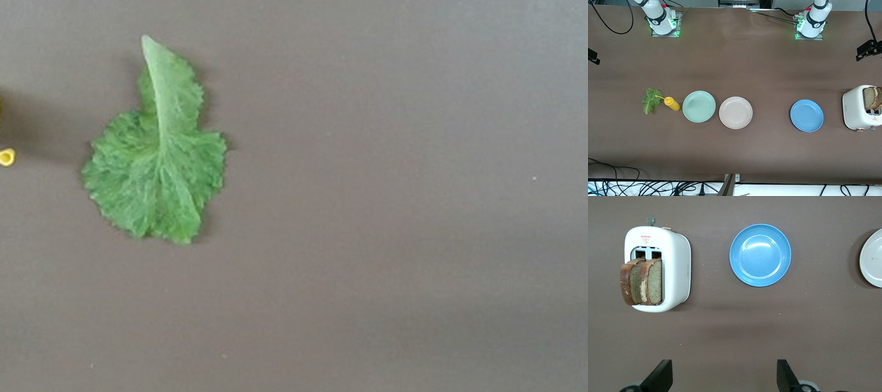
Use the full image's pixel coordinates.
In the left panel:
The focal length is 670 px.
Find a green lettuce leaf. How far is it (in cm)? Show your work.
Location: (159, 147)
Edge pixels: (125, 230), (197, 79)
Apparent size = √((197 - 125)² + (230 - 79)²) = 167 px
Real size ≈ 14.4 cm
Depth = focal length · real size / apparent size = 670 · 14.4 / 167 = 57.8 cm
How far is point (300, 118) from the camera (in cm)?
56.8
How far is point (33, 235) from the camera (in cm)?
58.8
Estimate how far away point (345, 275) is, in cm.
59.2
